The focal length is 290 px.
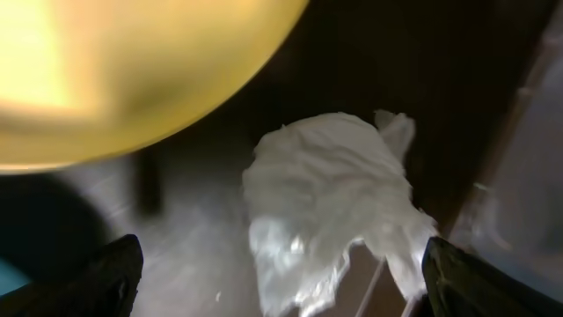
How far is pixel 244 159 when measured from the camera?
110mm

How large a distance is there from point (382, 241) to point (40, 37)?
0.128 meters

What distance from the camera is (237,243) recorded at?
0.117 m

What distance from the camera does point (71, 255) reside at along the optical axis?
0.348ft

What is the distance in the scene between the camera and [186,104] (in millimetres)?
89

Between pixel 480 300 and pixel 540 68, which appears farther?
pixel 540 68

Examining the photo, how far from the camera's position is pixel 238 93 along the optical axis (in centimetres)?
10.4

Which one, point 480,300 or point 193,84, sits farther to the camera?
point 193,84

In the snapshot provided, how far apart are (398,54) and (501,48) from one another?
1.76 inches

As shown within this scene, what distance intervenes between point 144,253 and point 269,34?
0.093 m

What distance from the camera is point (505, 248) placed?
0.122 m

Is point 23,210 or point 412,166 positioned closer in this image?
point 23,210

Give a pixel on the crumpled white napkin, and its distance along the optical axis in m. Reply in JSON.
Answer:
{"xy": [325, 194], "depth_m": 0.096}

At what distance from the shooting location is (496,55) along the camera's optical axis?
0.380 feet

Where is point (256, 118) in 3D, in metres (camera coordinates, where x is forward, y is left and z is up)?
(0.107, 0.008, 0.015)

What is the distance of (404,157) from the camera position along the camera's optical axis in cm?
12.1

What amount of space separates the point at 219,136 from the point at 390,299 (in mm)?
109

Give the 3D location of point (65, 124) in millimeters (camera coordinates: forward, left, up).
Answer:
(92, 69, 11)
